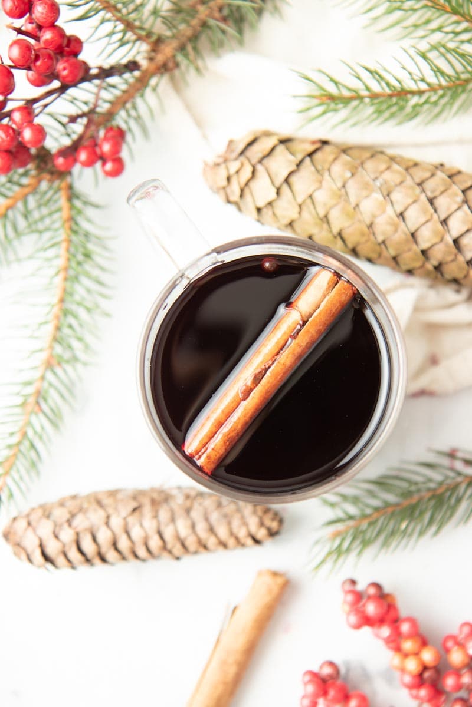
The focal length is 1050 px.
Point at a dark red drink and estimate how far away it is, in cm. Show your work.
Location: (297, 405)
Edge pixels: (180, 294), (350, 456)
Size in pixels = sqrt((350 - 180)**2 + (456 - 294)**2) = 235 px
Actual size ~ 7.5 cm
Depth = focal length * actual size / size in pixels = 1050 * 7.5 / 235 = 33.5 cm
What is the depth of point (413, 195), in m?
0.35
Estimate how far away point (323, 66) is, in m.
0.38
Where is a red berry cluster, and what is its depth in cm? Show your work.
Location: (95, 153)
Edge pixels: (53, 162), (123, 146)
Size in pixels = sqrt((123 - 53)**2 + (162 - 146)**2) = 72 px
Actual size ~ 2.4 cm
Depth = focal length * actual size / size in pixels = 1050 * 2.4 / 72 = 35.0 cm
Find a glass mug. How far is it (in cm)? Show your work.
Location: (264, 361)
Edge pixels: (139, 186), (351, 477)
Size in pixels = sqrt((351 - 139)**2 + (477 - 186)**2) = 360 px
Actual size ~ 11.5 cm
Depth = focal length * actual size / size in pixels = 1050 * 11.5 / 360 = 33.5 cm
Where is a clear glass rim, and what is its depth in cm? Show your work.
Location: (321, 258)
Edge pixels: (138, 347), (404, 371)
Size in pixels = sqrt((404 - 138)**2 + (371 - 347)**2) = 267 px
Actual size ~ 8.5 cm
Depth = focal length * actual size / size in pixels = 1050 * 8.5 / 267 = 33.4 cm
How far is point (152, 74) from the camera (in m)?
0.36
